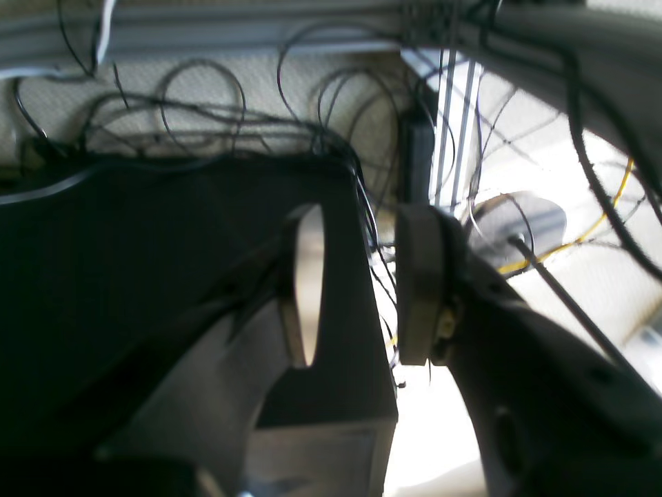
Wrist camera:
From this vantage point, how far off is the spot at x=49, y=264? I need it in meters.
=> 0.372
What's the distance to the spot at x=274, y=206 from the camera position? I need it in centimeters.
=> 44.9
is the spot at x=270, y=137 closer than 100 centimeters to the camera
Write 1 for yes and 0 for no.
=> 1
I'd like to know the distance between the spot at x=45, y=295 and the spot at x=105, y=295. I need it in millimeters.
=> 50
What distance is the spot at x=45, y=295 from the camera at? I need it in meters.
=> 0.343
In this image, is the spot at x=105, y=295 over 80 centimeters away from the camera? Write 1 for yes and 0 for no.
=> 0
